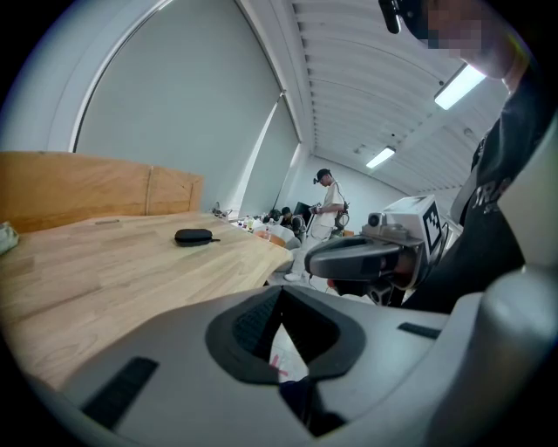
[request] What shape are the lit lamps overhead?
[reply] Long, thin rectangles
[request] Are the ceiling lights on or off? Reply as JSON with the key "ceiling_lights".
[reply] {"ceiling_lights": "on"}
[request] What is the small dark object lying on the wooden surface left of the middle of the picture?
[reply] It looks like a small black case with a strap or loop at one end.
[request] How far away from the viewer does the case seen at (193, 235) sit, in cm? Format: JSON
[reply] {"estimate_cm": 46.6}
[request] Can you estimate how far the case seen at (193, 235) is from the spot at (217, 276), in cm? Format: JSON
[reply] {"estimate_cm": 20.3}
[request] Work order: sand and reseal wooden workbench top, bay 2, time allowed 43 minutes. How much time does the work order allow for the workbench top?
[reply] The work order allows 43 minutes.
